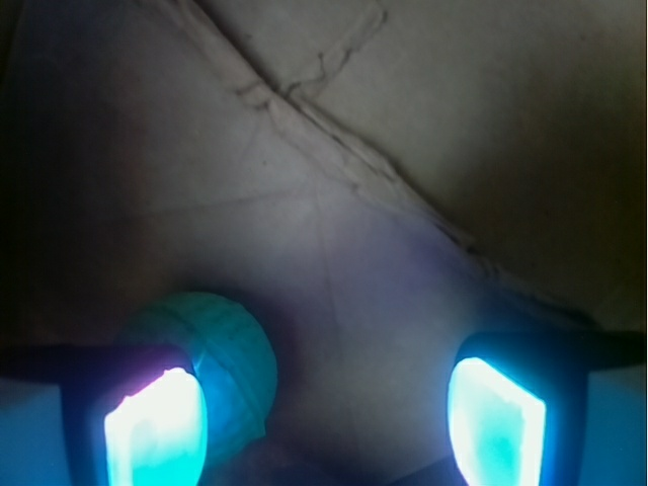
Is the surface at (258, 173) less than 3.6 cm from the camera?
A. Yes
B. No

B. No

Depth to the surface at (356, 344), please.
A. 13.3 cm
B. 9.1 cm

B. 9.1 cm

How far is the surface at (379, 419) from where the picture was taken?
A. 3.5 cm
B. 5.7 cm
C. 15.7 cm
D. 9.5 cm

D. 9.5 cm

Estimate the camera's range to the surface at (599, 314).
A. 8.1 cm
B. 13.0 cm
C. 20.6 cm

A. 8.1 cm

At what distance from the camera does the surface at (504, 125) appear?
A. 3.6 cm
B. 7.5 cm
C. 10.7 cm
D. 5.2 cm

B. 7.5 cm

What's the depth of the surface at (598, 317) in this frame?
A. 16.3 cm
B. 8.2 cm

B. 8.2 cm

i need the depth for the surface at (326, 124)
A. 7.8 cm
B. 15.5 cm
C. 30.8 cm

A. 7.8 cm

